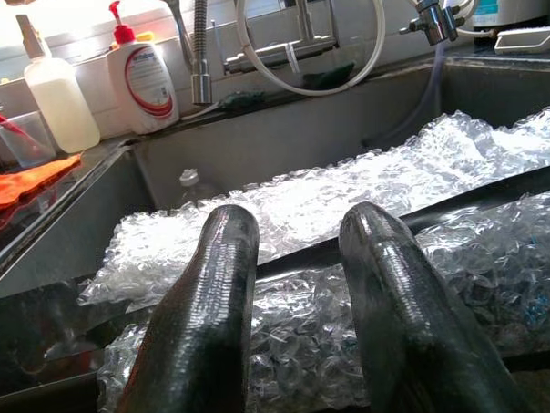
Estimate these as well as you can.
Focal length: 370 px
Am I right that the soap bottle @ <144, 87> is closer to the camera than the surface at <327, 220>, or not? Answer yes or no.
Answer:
no
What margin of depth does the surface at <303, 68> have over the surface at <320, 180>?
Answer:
about 0.399m
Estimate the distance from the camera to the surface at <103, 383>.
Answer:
about 0.123m
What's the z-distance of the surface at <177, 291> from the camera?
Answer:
about 0.067m
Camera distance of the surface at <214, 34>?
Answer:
about 0.560m
